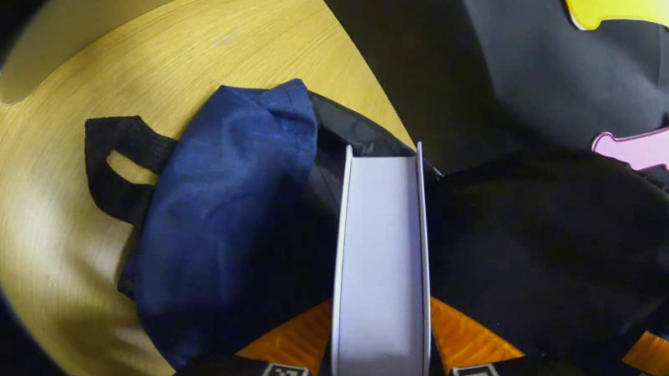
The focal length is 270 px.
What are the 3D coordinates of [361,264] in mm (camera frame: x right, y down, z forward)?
(11, 37, 109)

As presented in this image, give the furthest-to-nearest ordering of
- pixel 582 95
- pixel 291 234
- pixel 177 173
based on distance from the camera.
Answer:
pixel 582 95
pixel 291 234
pixel 177 173

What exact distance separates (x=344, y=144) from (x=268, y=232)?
10.0cm

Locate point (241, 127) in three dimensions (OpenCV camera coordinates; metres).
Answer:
(-0.058, -0.042, 0.154)

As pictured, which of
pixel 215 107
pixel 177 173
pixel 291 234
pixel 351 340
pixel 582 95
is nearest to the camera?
pixel 351 340

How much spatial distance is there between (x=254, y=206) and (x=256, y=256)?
1.46 inches

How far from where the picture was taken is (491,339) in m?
0.082

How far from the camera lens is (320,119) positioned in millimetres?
203

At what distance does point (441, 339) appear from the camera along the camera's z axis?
0.092 m

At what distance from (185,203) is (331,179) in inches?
4.61

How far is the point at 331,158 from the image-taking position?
218mm

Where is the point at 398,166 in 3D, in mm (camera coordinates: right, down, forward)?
(31, -12, 125)

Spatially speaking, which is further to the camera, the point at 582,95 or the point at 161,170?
the point at 582,95

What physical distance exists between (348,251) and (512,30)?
0.368m

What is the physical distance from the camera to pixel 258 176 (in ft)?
0.523

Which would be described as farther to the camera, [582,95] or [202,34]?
[582,95]

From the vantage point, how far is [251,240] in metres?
0.159

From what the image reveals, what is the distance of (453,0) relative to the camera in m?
0.232

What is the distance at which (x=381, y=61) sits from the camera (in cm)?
37.1

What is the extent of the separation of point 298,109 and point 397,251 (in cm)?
13.0

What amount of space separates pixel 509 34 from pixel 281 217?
0.370 m

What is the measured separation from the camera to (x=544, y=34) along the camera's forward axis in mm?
215

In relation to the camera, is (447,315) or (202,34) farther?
(202,34)
